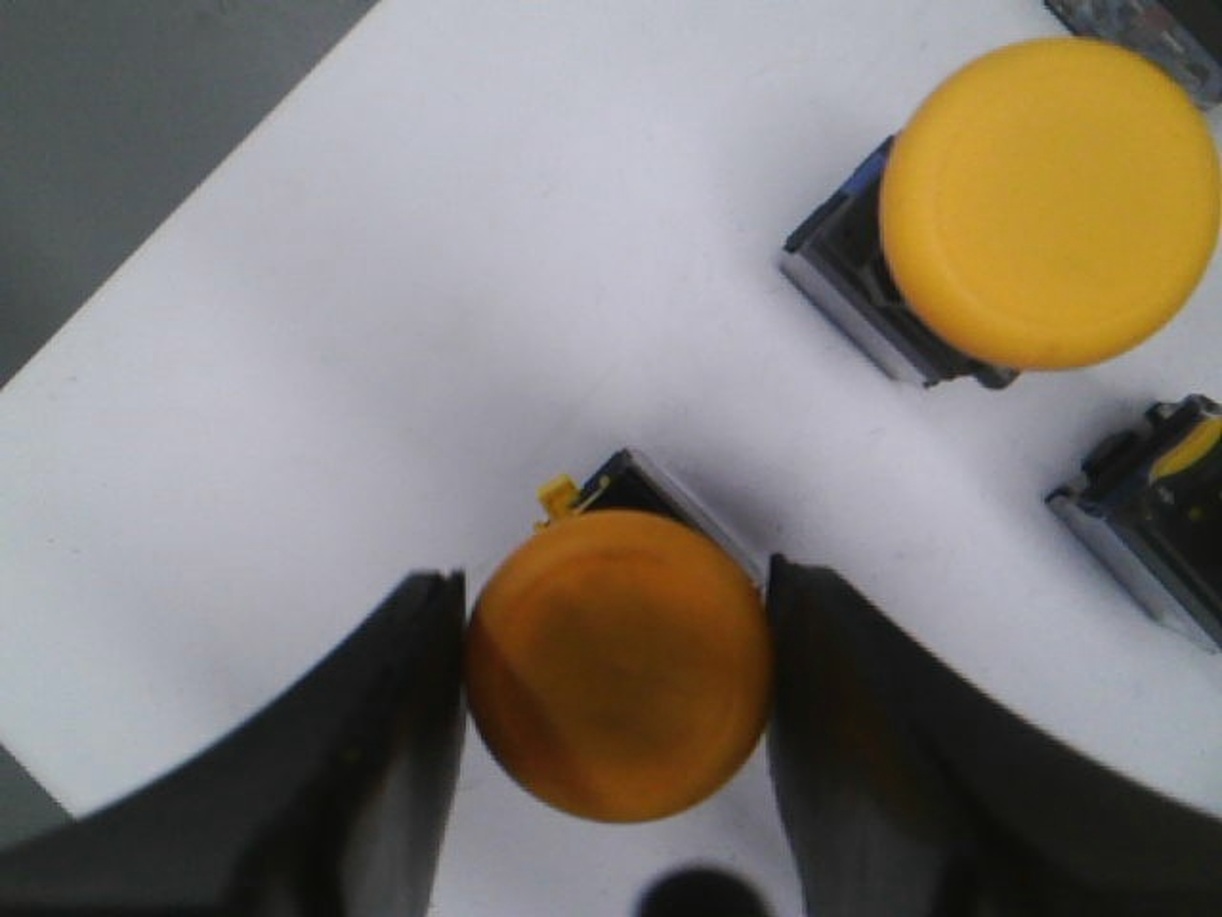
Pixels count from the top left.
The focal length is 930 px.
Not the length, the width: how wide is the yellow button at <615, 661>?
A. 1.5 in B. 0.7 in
A.
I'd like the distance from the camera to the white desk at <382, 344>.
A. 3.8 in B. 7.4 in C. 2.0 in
B.
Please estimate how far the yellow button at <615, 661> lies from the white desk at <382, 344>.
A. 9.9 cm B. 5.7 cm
A.
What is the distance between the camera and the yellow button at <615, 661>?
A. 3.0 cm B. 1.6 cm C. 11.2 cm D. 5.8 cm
C.
